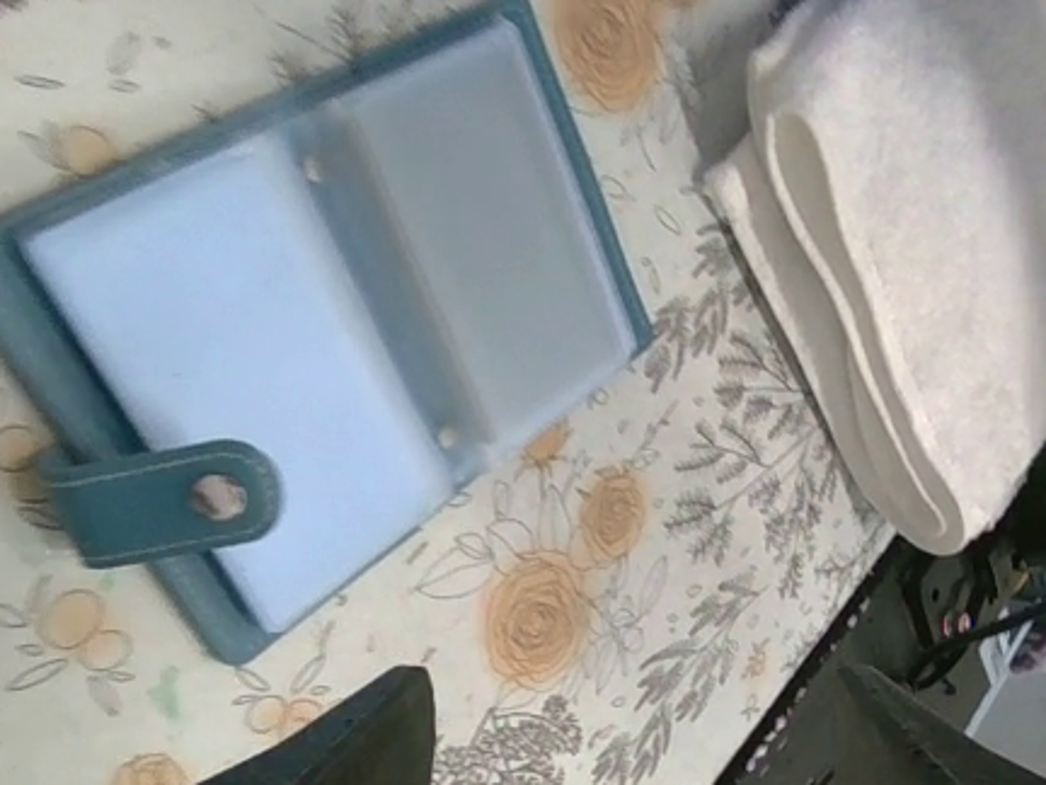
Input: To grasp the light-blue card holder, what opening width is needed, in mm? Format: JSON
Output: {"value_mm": 100}
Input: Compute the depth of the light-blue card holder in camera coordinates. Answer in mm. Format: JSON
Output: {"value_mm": 230}
